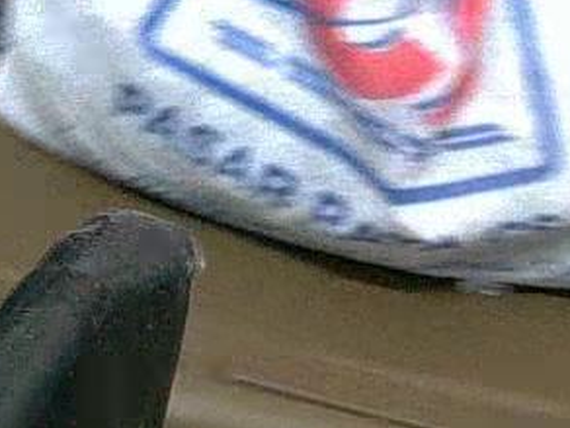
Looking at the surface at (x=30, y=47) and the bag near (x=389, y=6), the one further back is the surface at (x=30, y=47).
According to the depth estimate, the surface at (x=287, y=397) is 24.5 centimeters from the camera.
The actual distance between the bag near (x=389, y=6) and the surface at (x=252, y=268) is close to 11.3 centimeters.
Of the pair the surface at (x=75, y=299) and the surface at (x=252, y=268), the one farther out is the surface at (x=252, y=268).
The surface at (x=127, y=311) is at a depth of 8.1 centimeters.
